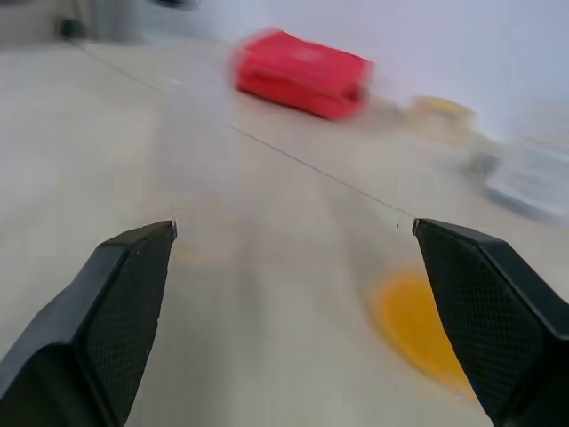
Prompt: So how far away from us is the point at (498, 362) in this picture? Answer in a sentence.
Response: By my estimate, the point at (498, 362) is 6.6 centimeters from the camera.

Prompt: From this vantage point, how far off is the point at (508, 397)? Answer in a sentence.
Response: The estimated depth of the point at (508, 397) from the camera is 6.3 centimeters.

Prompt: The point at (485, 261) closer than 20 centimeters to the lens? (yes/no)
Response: yes

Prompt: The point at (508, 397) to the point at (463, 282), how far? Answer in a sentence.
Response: The distance of the point at (508, 397) from the point at (463, 282) is about 2.2 centimeters.

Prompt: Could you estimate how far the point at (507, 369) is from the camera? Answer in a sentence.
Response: By my estimate, the point at (507, 369) is 6.4 centimeters from the camera.

